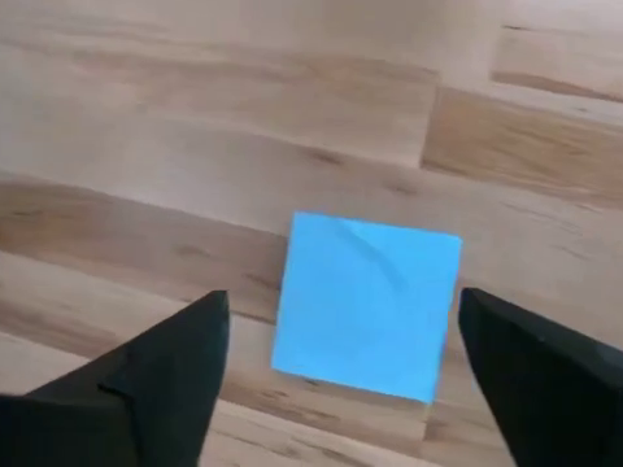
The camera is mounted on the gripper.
How far back from the lens is the blue notepad @ <367, 305> in cm? Leave out the unit.
=> 19.0
Depth reading at pixel <222, 116> in cm? Leave out the unit.
=> 20.2
please estimate depth for pixel <554, 284>
In cm, please. Leave out the unit.
=> 18.2
Tell me the distance between the camera and pixel <527, 151>. In cm, please. Leave out the unit.
=> 18.2
Along the viewing direction, how far away is pixel <448, 270> in cm? Leave out the unit.
=> 18.5
What's the depth of pixel <531, 247> in this frame in cm? Leave out the unit.
=> 18.3
i need the depth for pixel <353, 401>
In cm, please. Leave out the unit.
=> 19.7
